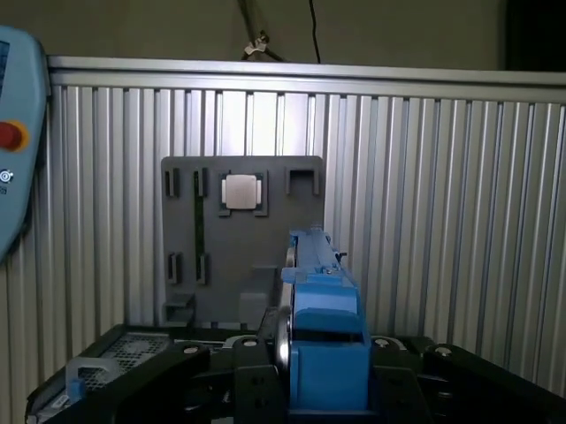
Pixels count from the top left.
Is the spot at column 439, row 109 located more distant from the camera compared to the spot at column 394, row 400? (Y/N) Y
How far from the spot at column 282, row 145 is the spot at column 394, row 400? About 38.5cm apart.
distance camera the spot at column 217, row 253 44.9cm, roughly.
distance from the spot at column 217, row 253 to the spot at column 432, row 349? My estimate is 36.3cm.
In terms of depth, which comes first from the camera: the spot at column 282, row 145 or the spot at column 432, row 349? Pretty sure it's the spot at column 432, row 349.
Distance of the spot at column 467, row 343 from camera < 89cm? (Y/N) Y
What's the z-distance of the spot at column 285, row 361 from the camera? The spot at column 285, row 361 sits about 10.6cm away.
